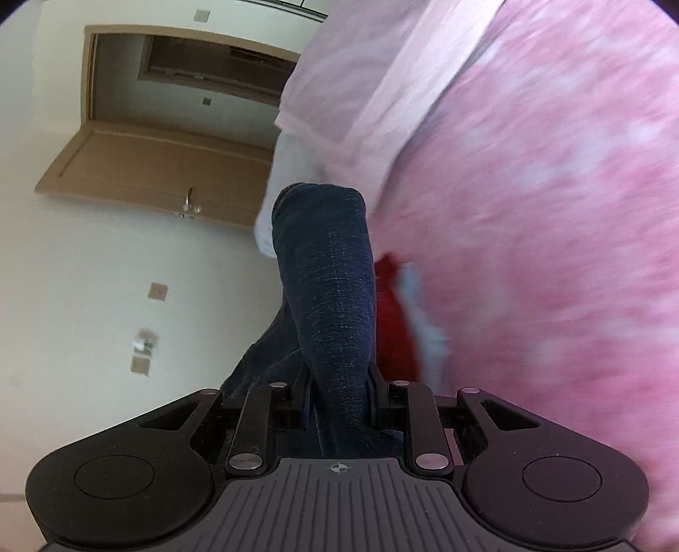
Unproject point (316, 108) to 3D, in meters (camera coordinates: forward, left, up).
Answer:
(0.502, 0.035, 0.340)

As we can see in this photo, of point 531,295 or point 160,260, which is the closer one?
point 531,295

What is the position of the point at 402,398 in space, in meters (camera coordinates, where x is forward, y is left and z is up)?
(0.098, -0.021, -0.032)

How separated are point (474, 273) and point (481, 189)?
0.098 metres

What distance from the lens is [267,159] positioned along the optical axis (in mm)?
1974

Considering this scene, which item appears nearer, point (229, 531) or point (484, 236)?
point (229, 531)

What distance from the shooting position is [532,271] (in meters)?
0.245

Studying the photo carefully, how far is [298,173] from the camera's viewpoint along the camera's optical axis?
67.8 cm

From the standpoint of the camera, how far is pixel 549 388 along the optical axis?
211 millimetres

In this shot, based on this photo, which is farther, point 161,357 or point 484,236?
point 161,357

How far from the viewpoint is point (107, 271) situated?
51.74 inches

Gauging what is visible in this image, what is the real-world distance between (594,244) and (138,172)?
2022 millimetres

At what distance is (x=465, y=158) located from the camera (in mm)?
346

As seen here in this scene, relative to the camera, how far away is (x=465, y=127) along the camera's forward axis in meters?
0.350

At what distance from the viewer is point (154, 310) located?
1.356 metres

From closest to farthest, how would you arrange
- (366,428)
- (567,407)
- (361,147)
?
(366,428) → (567,407) → (361,147)

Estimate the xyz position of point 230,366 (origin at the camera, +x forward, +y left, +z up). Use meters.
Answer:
(1.422, 0.501, -0.327)

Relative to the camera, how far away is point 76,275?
1.224 m

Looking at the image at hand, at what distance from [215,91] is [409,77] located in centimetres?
284.3

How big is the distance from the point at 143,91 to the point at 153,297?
2.235 meters

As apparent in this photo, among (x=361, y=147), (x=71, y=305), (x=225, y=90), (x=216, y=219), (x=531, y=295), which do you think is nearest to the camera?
(x=531, y=295)

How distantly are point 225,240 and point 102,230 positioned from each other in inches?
28.82

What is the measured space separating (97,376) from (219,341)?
63.8cm
